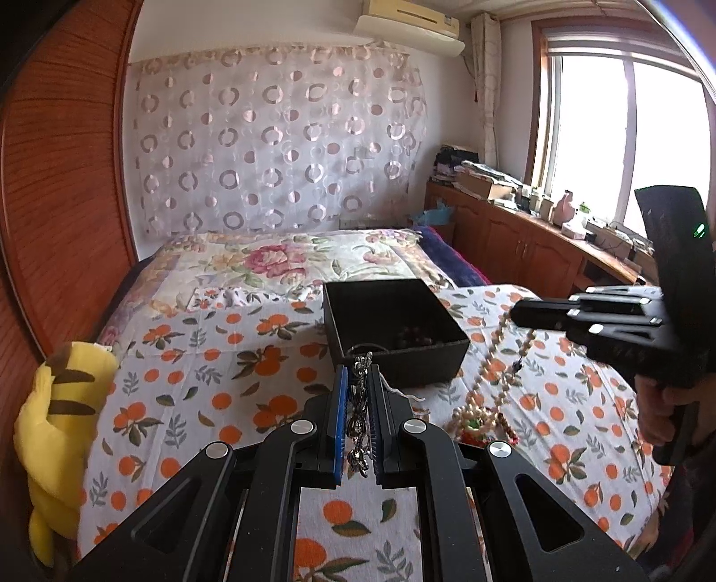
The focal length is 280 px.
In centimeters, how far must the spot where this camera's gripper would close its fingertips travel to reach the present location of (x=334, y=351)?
13.8

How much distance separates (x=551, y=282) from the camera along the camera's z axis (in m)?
1.202

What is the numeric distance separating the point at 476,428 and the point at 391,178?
7.038ft

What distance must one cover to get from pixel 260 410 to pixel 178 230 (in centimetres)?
210.7

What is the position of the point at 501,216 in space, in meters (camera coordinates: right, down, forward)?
(0.891, -0.541, 1.472)

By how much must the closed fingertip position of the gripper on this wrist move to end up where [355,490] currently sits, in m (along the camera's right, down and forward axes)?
(-0.001, 0.109, 0.047)

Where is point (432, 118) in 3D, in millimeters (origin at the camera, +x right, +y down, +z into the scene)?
(615, -1535, 1834)

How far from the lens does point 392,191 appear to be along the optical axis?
2.095 meters

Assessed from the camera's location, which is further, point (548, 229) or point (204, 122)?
point (204, 122)

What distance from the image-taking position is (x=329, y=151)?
1.819 meters

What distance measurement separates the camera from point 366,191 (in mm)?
2057

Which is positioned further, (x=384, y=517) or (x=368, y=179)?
(x=368, y=179)

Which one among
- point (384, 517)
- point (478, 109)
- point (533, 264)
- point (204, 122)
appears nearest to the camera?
point (384, 517)

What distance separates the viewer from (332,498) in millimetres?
170

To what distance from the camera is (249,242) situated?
126.4 centimetres

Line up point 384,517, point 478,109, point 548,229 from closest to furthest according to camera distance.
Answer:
point 384,517 → point 548,229 → point 478,109

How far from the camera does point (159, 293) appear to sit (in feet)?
2.448

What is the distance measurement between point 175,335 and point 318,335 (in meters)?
0.194

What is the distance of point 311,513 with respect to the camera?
158mm

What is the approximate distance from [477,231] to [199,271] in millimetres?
1666

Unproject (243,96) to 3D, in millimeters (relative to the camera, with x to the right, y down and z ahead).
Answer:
(-797, -1454, 1398)

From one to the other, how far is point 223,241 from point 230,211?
30.58 inches

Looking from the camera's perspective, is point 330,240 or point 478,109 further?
point 478,109

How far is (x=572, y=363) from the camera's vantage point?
0.303 metres

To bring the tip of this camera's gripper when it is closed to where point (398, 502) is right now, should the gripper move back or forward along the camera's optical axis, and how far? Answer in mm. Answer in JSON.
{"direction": "forward", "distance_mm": 38}

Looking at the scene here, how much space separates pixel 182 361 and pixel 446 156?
2293 mm

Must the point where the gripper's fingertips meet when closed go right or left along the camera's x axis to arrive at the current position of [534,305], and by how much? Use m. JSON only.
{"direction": "right", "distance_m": 0.122}
